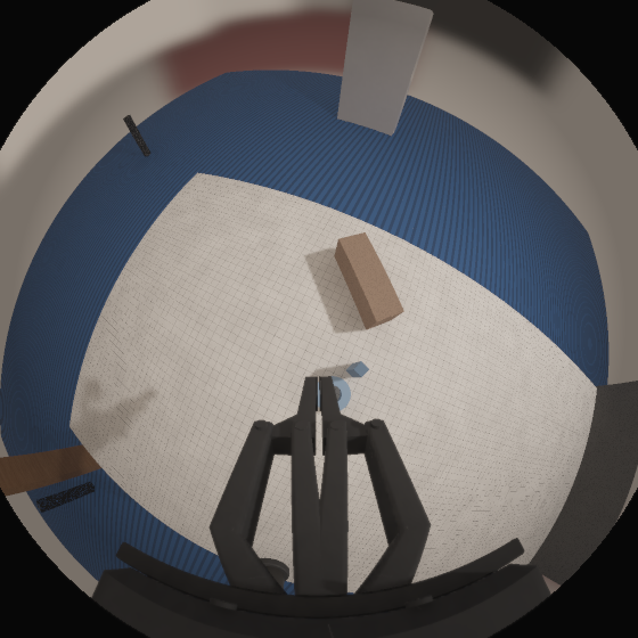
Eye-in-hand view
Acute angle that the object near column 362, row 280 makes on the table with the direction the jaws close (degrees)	70°
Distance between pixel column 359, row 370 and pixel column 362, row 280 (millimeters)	149 millimeters
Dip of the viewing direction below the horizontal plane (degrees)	76°
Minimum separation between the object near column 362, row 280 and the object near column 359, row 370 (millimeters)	68 millimeters
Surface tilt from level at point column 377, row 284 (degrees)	0°
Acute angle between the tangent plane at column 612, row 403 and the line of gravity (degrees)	0°
